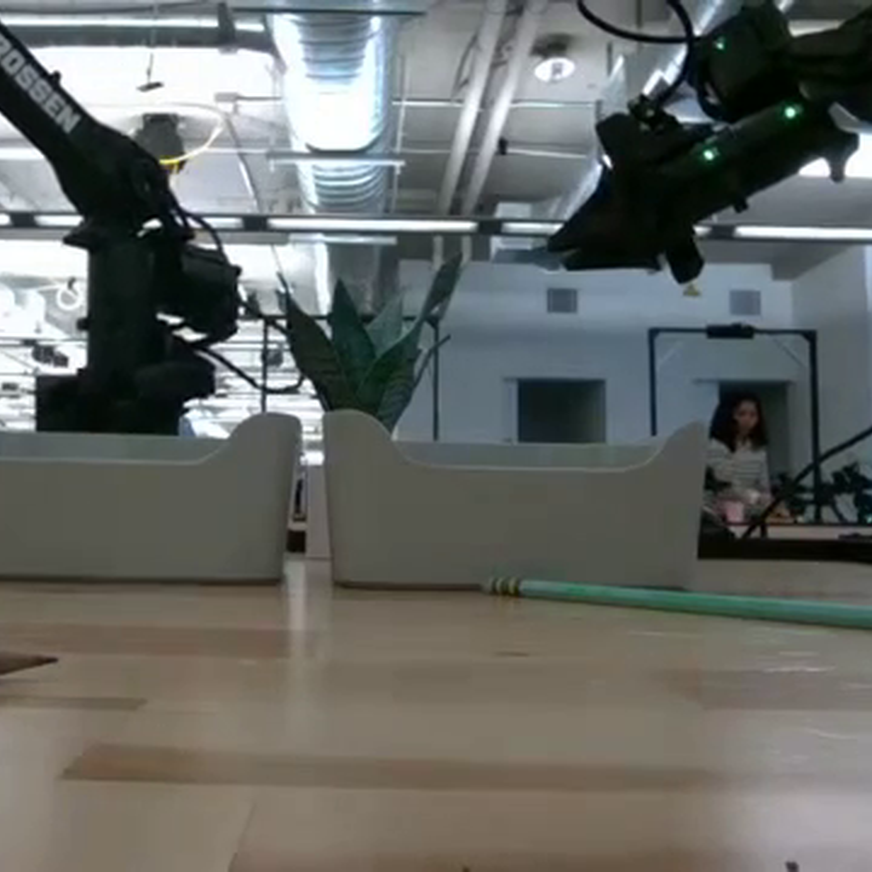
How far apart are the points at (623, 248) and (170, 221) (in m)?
0.382
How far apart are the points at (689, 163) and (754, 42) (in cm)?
10.1
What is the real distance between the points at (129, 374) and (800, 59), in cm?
52.8
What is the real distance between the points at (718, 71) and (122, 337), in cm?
50.8
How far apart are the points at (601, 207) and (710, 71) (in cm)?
13.2
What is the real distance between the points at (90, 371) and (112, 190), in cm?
14.5
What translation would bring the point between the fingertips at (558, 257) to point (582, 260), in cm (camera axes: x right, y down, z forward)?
2.3, 0.0, 0.9
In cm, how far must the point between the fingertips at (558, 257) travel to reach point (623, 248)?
5.5
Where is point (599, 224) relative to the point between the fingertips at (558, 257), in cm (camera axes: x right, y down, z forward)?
1.8, -1.4, -5.6
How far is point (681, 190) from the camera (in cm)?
60.1
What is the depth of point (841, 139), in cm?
55.4
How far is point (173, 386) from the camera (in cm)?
58.2
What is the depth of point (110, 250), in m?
0.637
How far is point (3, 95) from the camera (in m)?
0.592
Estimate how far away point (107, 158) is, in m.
0.625
